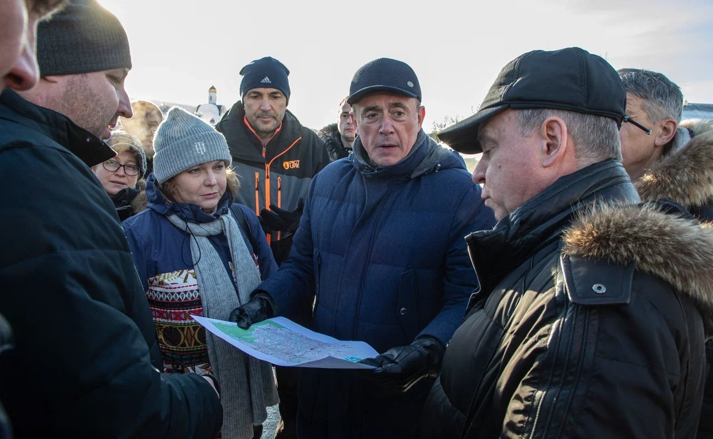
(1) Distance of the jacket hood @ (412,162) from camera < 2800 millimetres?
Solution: yes
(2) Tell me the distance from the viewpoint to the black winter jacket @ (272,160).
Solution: roughly 2079 millimetres
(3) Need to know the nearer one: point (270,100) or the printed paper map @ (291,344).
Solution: the printed paper map @ (291,344)
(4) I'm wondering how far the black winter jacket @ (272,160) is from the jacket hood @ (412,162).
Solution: roughly 921 millimetres
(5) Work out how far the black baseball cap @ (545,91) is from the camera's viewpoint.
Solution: roughly 844 millimetres
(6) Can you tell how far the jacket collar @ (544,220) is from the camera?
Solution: roughly 825 millimetres
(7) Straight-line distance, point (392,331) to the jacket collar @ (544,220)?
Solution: roughly 484 millimetres
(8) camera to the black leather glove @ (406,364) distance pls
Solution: roughly 1041 millimetres
